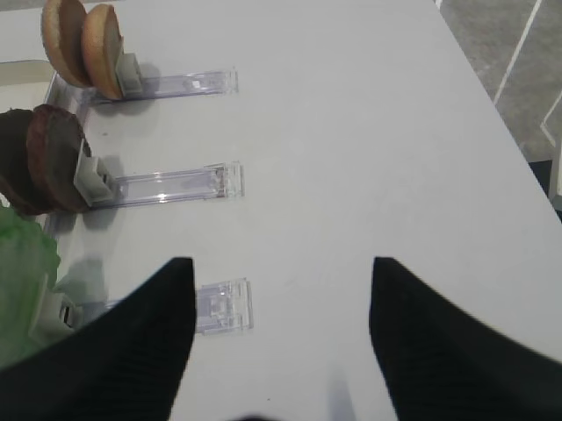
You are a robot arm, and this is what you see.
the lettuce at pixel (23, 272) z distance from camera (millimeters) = 247
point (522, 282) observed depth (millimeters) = 329
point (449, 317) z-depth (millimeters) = 86
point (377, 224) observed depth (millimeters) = 356
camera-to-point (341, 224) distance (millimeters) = 356
